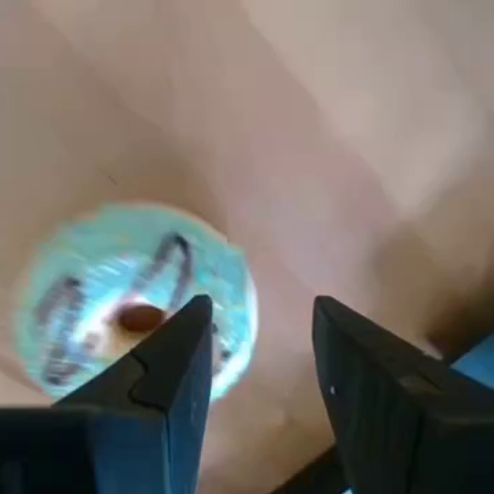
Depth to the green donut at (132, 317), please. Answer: It's about 156 millimeters away.
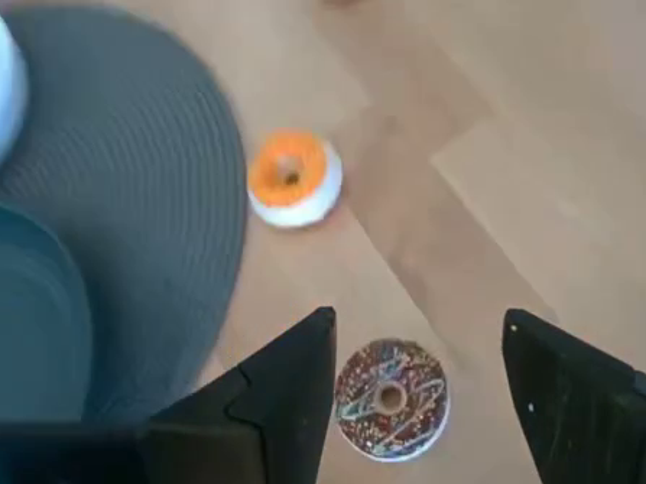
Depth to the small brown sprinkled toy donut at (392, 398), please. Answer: It's about 198 millimeters away.
